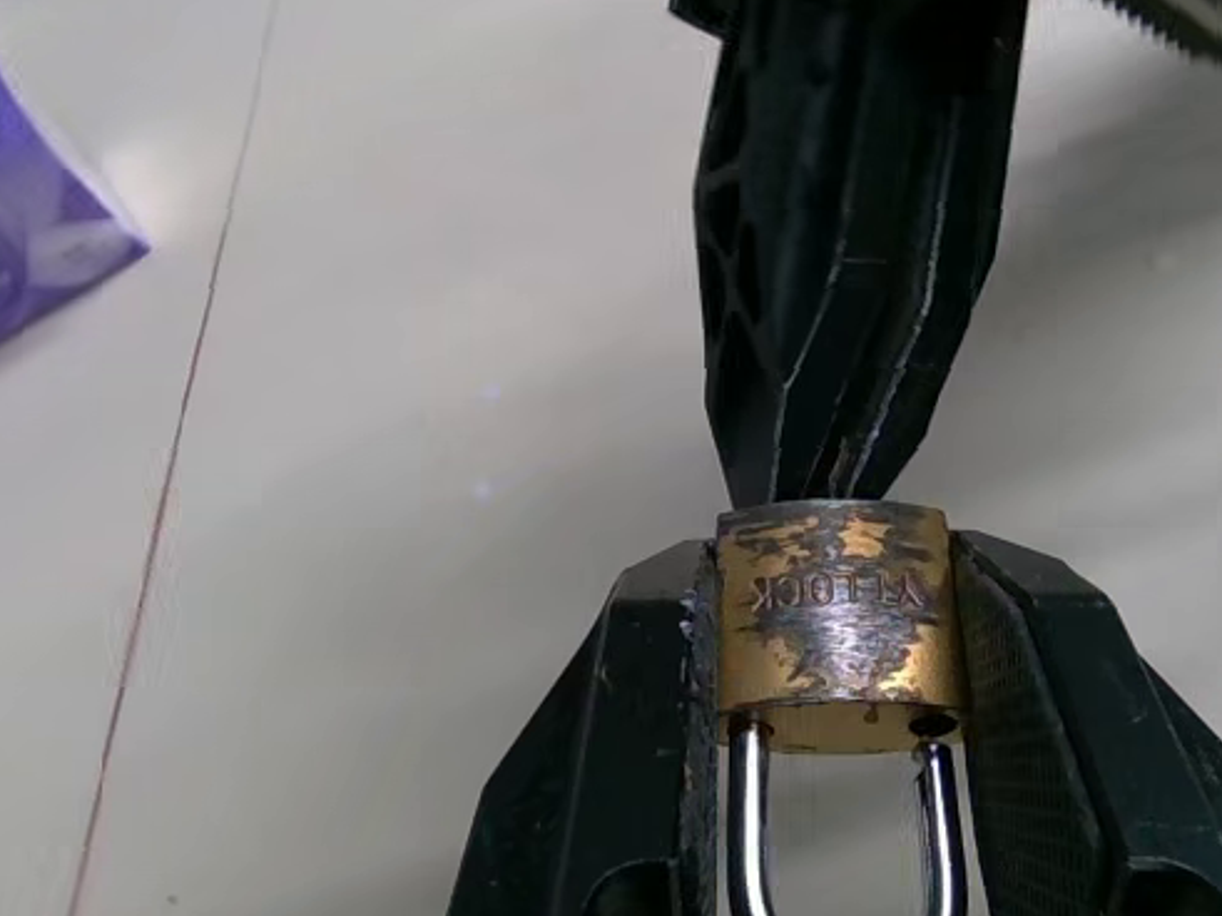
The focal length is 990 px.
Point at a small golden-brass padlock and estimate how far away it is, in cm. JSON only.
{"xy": [834, 638], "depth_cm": 8.7}
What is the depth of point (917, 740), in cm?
9.5
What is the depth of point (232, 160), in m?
0.376
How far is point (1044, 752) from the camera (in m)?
0.067
